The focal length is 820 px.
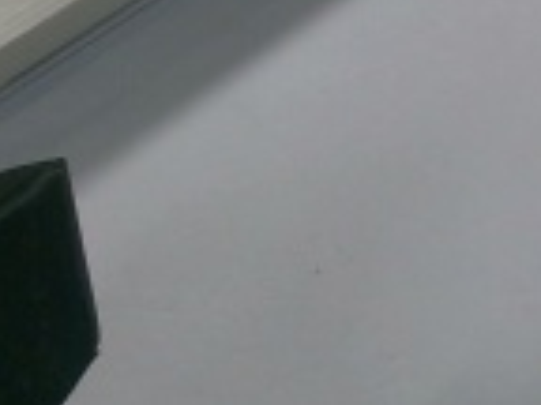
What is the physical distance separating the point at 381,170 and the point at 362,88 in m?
0.03

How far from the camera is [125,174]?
0.21 meters

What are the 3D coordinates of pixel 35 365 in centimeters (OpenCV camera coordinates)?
(-2.3, 1.7, 8.8)

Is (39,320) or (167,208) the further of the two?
(167,208)

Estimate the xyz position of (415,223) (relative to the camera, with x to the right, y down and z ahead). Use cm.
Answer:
(3.3, 0.5, 18.0)

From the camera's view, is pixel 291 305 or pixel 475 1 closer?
pixel 291 305

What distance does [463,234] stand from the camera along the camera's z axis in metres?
0.18

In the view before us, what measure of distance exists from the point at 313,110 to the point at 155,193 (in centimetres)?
4.3

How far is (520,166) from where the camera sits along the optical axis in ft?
0.60

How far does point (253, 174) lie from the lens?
19.8cm

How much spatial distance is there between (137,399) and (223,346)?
0.063ft

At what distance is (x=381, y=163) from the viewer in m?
0.19

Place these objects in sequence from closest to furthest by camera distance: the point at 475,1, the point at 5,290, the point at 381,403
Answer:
the point at 5,290 → the point at 381,403 → the point at 475,1

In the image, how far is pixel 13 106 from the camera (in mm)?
226

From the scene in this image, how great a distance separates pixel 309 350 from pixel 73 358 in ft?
0.26

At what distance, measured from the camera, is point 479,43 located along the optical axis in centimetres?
20.9

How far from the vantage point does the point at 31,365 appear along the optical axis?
3.46 inches

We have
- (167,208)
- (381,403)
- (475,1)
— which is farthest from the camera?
(475,1)

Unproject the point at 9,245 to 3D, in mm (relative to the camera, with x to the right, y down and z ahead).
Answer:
(-25, 4, 86)

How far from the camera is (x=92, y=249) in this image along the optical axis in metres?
0.19

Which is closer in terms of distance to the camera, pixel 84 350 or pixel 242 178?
pixel 84 350

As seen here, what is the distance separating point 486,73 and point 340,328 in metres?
0.08

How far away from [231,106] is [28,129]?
51 millimetres
